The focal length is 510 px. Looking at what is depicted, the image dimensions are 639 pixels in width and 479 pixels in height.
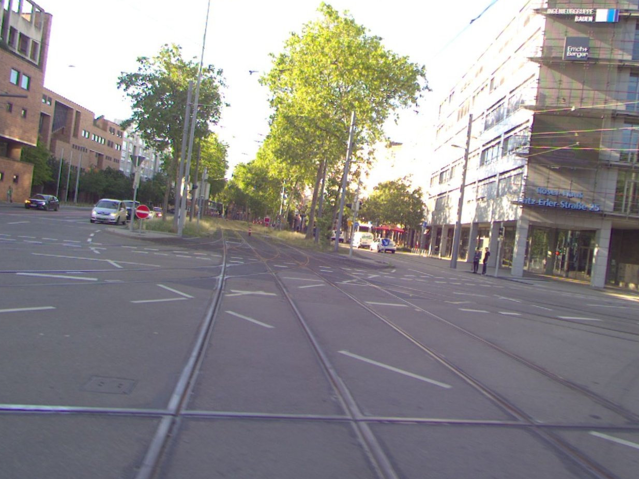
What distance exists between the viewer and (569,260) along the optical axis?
43436mm

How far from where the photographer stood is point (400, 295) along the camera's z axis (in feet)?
46.5

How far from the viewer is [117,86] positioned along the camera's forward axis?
37.9 metres

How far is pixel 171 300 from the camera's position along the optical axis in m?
8.75

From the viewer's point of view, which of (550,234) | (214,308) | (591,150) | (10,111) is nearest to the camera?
(214,308)

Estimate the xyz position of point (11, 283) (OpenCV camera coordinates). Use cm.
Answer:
(-498, 69, 852)

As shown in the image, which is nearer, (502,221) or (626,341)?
(626,341)

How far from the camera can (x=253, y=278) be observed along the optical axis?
13.7m

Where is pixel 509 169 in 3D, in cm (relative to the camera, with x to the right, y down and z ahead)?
(1486, -528, 3919)

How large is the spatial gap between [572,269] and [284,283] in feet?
143

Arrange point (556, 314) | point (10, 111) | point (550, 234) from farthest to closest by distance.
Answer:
point (10, 111) → point (550, 234) → point (556, 314)

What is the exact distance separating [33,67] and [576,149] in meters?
52.7

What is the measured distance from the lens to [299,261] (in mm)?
22573

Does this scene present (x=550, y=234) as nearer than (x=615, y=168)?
No

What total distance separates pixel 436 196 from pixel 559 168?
3235 cm

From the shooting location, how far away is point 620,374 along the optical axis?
7189mm

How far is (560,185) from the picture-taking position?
34.7 m

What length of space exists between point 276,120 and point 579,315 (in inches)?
1227

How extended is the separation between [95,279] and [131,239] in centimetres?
1248

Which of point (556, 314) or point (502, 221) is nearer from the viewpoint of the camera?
point (556, 314)

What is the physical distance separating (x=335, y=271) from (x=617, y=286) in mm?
27612

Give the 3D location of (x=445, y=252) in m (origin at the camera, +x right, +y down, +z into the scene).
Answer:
(14.88, 1.47, 59.42)

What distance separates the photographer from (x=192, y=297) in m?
9.28
